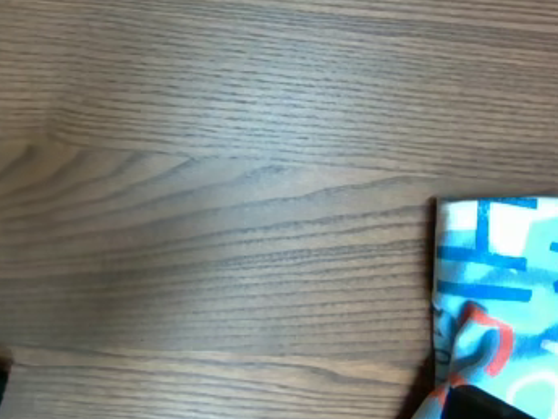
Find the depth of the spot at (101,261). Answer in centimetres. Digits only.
30
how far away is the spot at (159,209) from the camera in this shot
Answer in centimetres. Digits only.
31
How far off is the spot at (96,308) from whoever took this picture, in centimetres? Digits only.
31
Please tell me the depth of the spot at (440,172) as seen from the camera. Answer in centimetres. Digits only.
34
